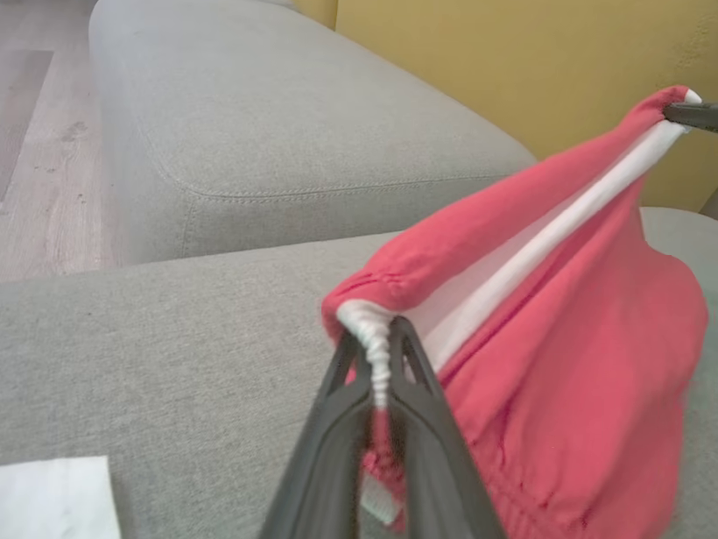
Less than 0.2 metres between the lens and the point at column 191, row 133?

No.

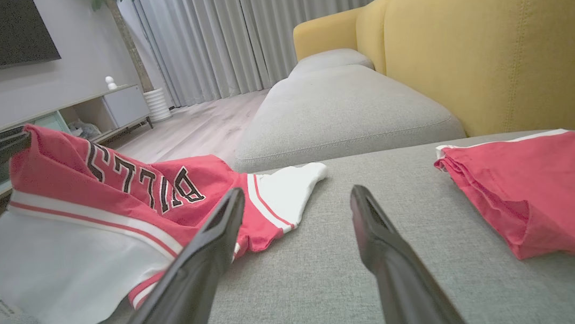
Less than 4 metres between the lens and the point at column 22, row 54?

Yes.

